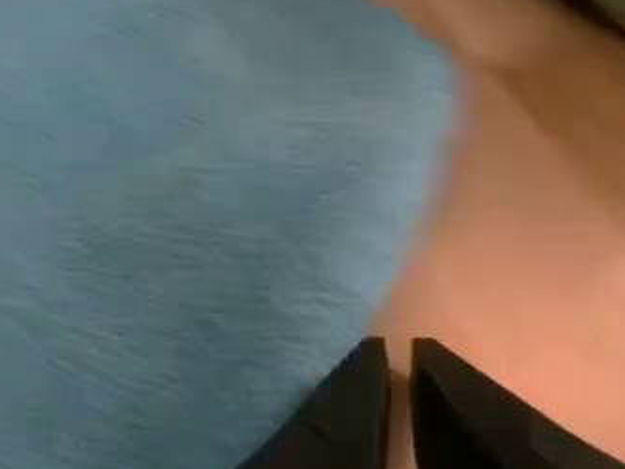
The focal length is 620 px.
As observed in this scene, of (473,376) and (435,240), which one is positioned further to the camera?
(435,240)

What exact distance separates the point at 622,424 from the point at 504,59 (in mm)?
78

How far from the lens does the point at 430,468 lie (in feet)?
0.280

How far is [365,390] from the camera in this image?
0.265 ft

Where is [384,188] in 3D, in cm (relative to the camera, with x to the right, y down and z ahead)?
(1.4, -0.8, 11.5)

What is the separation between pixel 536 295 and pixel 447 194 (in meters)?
0.025

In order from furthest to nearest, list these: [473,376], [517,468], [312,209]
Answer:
[312,209], [473,376], [517,468]

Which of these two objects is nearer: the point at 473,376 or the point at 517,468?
the point at 517,468

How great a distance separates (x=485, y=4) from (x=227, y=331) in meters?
0.094

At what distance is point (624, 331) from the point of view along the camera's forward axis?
0.354ft

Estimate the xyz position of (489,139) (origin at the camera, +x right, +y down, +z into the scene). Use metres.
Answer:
(0.036, -0.019, 0.123)

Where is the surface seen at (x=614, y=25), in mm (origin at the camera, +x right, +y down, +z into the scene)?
(70, -48, 141)

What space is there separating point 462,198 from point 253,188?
39mm

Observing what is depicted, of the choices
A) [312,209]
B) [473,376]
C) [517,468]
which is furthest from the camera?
[312,209]

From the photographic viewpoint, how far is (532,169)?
0.121 metres

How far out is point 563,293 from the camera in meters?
0.110

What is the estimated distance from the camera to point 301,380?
0.100 metres

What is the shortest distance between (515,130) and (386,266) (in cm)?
4.3

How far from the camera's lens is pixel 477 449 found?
0.215 feet

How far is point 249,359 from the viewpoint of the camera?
99mm

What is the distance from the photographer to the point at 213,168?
0.378 ft

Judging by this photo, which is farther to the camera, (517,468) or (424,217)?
(424,217)

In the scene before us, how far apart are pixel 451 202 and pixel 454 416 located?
0.168 ft
